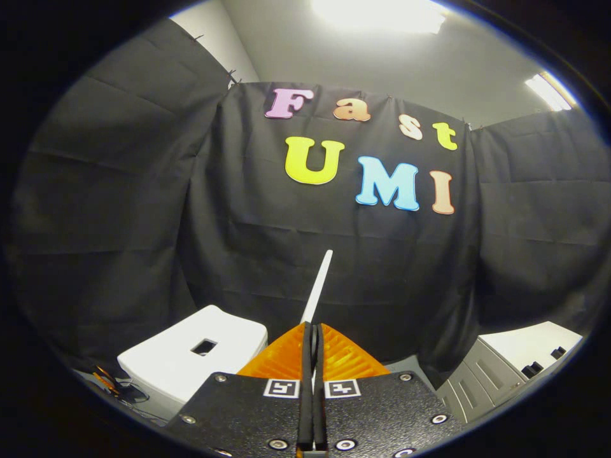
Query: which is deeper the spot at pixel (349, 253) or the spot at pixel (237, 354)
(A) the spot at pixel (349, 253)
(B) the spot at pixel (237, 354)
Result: (A) the spot at pixel (349, 253)
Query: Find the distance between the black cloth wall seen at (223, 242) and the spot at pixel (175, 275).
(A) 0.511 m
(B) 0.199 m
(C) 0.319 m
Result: (C) 0.319 m
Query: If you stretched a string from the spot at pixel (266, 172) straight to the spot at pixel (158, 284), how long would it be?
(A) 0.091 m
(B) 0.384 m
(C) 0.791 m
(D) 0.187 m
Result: (C) 0.791 m
